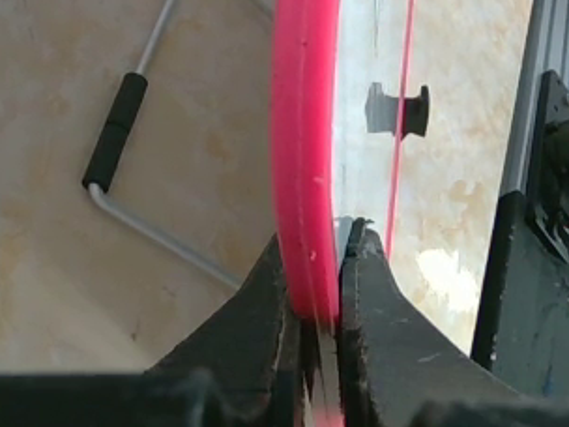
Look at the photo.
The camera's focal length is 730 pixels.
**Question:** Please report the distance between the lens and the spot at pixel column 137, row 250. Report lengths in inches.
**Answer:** 11.0 in.

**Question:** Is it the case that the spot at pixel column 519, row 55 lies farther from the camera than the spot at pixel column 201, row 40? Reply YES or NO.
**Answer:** YES.

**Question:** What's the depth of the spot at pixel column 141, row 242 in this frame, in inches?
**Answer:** 11.1 in.

